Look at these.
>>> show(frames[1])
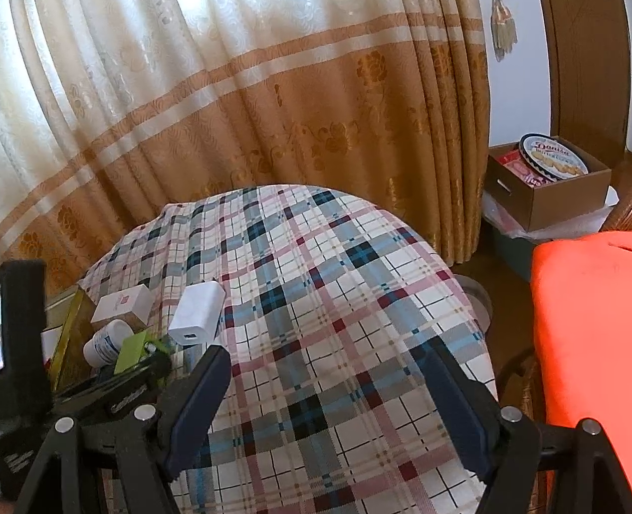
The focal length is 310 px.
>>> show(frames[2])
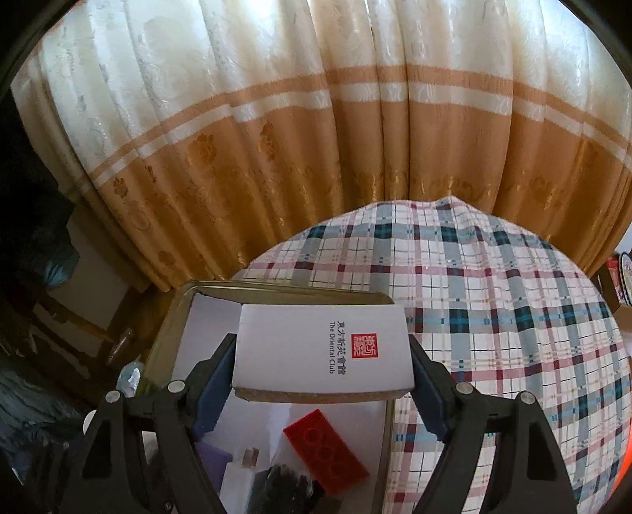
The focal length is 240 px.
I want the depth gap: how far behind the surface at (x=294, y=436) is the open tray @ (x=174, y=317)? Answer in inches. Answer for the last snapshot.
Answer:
2
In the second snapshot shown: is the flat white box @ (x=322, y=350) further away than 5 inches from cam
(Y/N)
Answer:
N
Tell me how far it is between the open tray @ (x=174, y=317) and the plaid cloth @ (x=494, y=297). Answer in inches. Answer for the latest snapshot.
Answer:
12
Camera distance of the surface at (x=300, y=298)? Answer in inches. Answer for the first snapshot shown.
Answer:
9
